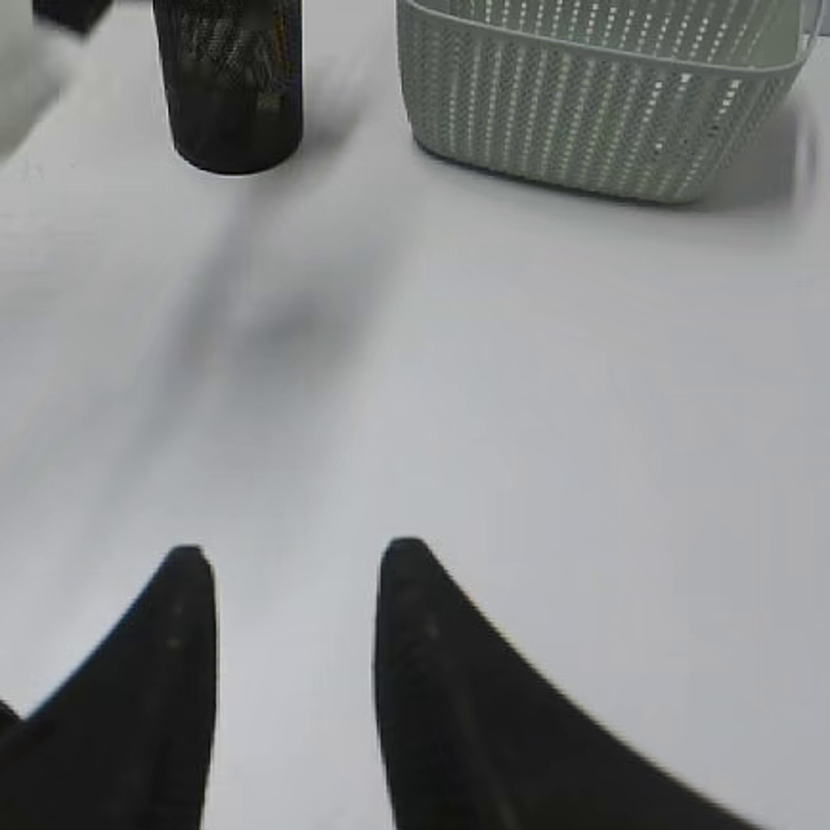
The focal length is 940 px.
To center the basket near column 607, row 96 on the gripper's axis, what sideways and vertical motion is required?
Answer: right: 0.148 m; up: 0.031 m
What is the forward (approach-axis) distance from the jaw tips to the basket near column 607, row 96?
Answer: around 0.352 m
